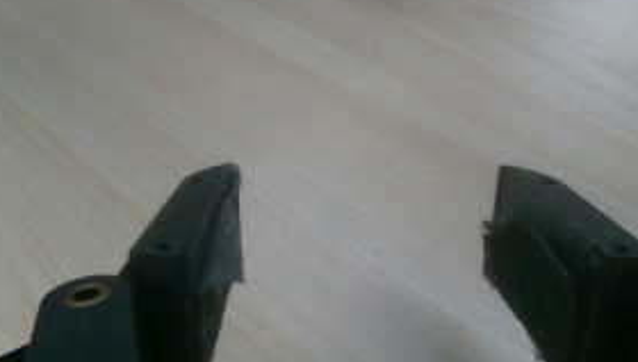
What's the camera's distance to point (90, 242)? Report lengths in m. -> 0.163
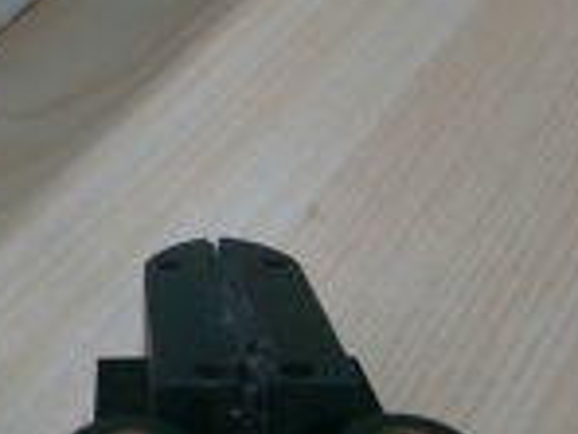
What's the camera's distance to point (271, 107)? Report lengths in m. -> 0.180
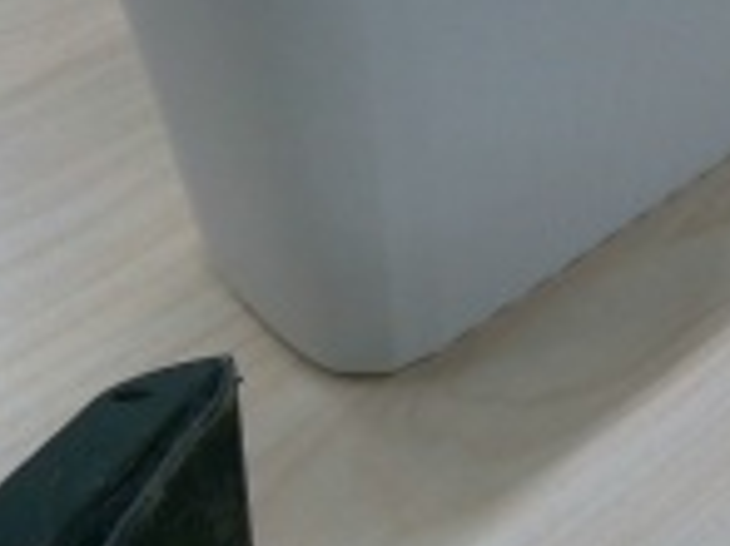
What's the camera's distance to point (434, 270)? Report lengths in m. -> 0.211
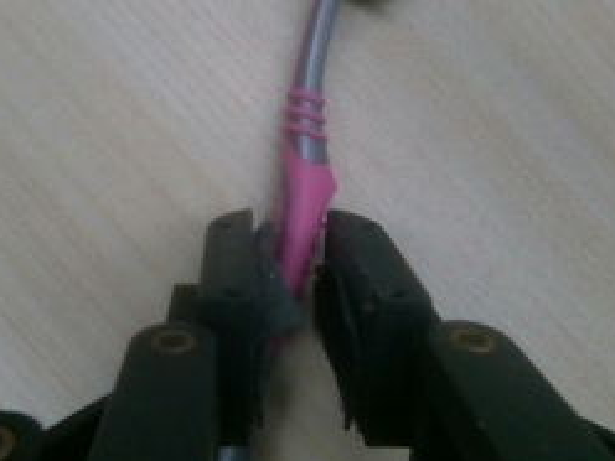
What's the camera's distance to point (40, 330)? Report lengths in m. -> 0.110
